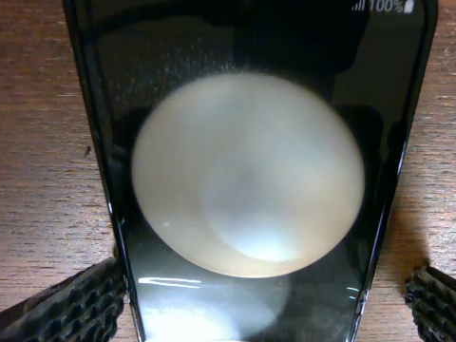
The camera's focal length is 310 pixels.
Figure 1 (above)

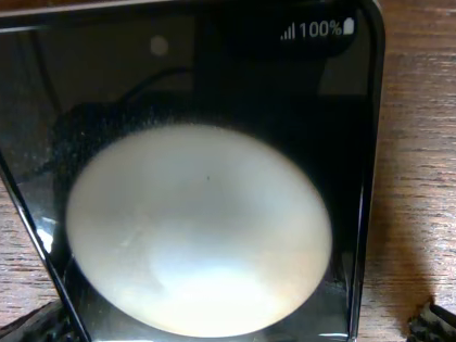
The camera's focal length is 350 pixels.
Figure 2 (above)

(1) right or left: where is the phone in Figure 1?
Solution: Right
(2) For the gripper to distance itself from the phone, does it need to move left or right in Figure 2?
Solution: Right
